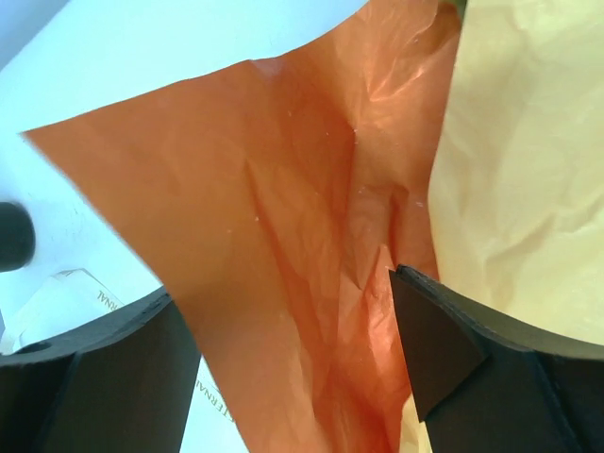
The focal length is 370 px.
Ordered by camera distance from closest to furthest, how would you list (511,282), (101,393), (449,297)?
(101,393) < (449,297) < (511,282)

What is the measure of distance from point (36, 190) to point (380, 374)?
1.648ft

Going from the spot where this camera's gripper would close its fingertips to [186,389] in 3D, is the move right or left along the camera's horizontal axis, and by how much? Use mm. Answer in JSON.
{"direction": "left", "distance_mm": 37}

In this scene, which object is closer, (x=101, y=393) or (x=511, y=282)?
(x=101, y=393)

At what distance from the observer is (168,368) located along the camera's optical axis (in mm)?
104

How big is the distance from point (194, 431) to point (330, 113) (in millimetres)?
361

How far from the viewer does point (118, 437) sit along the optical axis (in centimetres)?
7.8

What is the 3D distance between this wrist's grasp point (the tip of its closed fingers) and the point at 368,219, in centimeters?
13.6

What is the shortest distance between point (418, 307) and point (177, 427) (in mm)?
83

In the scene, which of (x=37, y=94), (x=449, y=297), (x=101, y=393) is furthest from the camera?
(x=37, y=94)

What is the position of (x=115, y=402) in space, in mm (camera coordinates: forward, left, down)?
(75, 39, 35)

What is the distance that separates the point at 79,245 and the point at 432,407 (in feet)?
1.571

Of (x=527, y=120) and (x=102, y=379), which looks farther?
(x=527, y=120)

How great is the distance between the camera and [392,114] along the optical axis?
10.46 inches

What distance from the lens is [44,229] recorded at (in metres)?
0.493

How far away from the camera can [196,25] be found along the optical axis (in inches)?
13.33

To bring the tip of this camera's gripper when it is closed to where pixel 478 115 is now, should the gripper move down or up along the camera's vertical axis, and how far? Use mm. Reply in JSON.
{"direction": "up", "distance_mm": 74}

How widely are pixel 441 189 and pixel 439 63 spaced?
0.342ft

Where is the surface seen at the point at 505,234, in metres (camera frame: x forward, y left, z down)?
(0.189, -0.105, 0.002)

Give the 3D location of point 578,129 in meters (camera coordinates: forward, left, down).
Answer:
(0.162, -0.122, -0.045)

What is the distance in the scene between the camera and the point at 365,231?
27.3 cm

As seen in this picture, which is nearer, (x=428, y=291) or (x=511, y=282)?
(x=428, y=291)

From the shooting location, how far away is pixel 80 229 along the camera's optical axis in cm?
45.6

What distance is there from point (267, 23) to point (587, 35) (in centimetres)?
23.3

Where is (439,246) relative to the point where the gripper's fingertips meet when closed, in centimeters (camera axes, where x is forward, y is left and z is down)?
(5.3, -7.6, -0.9)

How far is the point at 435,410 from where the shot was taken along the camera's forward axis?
0.103m

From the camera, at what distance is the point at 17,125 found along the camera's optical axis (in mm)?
497
